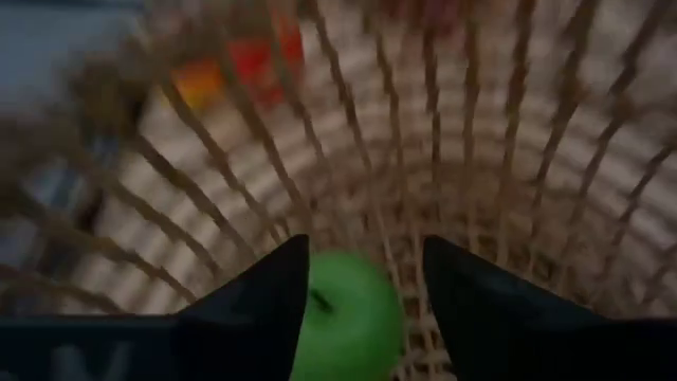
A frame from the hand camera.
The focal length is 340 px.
[request] How far would my fingertips travel in a straight line to get to the green apple at (349, 324)?
[reply] 0.086 m
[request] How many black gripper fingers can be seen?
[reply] Two black gripper fingers can be seen.
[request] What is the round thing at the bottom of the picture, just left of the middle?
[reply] It looks like a green apple with a short dark stem.
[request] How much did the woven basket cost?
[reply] The photo can't tell us that.
